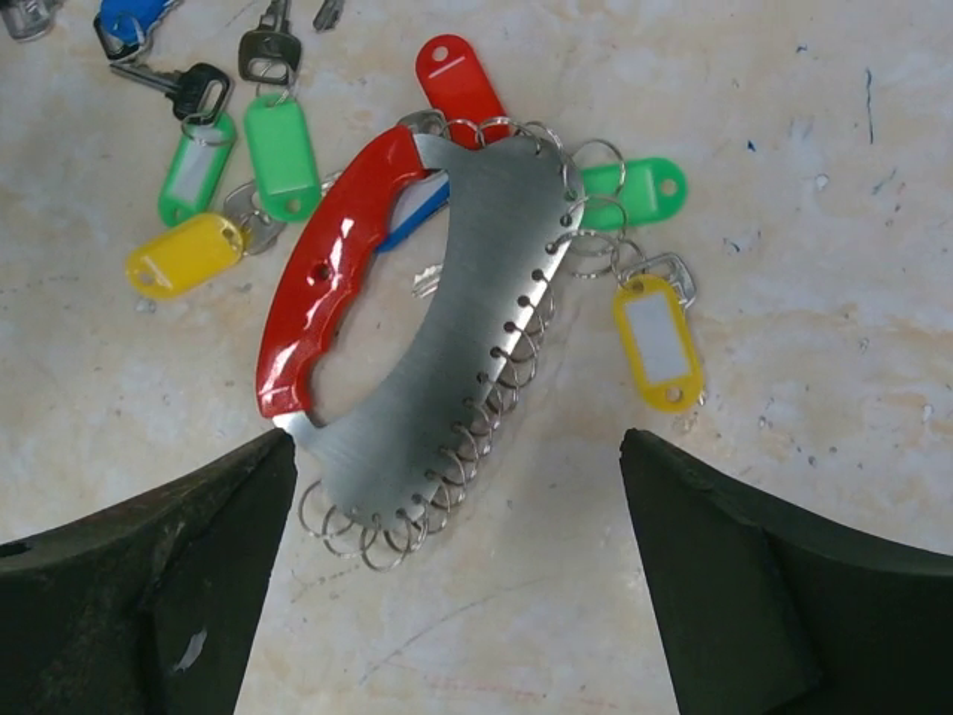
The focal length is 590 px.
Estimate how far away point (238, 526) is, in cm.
11.0
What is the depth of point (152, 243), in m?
0.217
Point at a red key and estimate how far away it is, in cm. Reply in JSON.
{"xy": [451, 75], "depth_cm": 20.9}
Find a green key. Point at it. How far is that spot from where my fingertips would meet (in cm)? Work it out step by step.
Where the fingertips would meet: pixel (461, 441), depth ≈ 14.9 cm
Green key: pixel (276, 127), depth ≈ 21.7 cm
Forward = object depth − fingertip depth = 21.7 − 14.9 = 6.8 cm
Right of the fingertips ≈ -7.1 cm
Down from the fingertips ≈ -10.8 cm
Straight-line distance = √(forward² + right² + down²) = √(6.8² + (-7.1)² + (-10.8)²) = 14.6 cm
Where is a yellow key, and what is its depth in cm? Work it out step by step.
Pixel: (649, 316)
Edges: (636, 276), (680, 410)
Apparent size = √((680 − 636)² + (410 − 276)²) = 141 px
Real size ≈ 4.9 cm
Depth = focal length × real size ÷ apparent size = 590 × 4.9 ÷ 141 = 20.5 cm
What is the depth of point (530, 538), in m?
0.213
